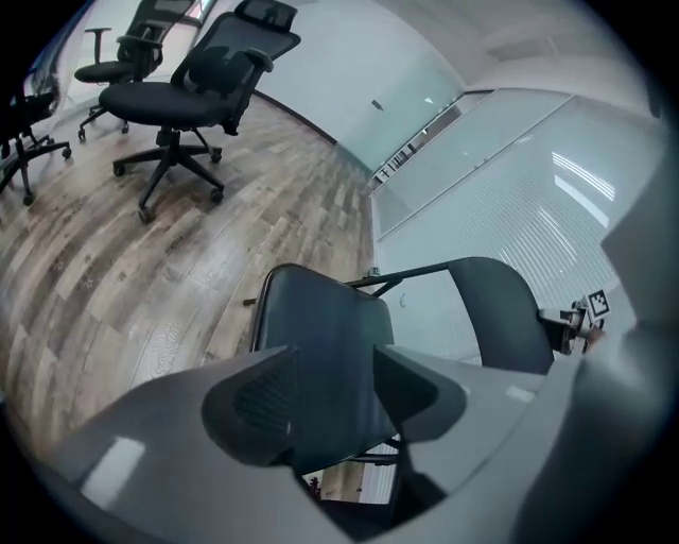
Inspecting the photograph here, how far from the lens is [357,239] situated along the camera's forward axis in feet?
4.367

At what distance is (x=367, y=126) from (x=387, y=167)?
0.773 meters

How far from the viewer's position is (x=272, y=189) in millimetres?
964

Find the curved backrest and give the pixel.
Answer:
(500, 313)

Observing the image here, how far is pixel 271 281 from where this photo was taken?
0.895ft

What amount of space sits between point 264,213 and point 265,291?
2.442 ft

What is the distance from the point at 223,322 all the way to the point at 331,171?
184.5 centimetres

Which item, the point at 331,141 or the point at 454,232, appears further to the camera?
the point at 331,141

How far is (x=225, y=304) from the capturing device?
1.737 ft

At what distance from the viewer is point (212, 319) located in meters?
0.478

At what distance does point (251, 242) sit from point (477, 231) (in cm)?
118.3

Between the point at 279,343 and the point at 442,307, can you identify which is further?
the point at 442,307

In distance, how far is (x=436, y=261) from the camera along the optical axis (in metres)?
0.856

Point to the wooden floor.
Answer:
[127,265]

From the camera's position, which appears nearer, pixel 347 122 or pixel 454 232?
pixel 454 232

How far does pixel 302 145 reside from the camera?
1604 millimetres

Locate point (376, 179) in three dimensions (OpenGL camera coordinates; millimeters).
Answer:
(748, 1698, -2684)

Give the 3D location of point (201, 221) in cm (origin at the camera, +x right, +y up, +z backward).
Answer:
(-60.6, 22.1, -57.8)

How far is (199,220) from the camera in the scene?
57.7cm
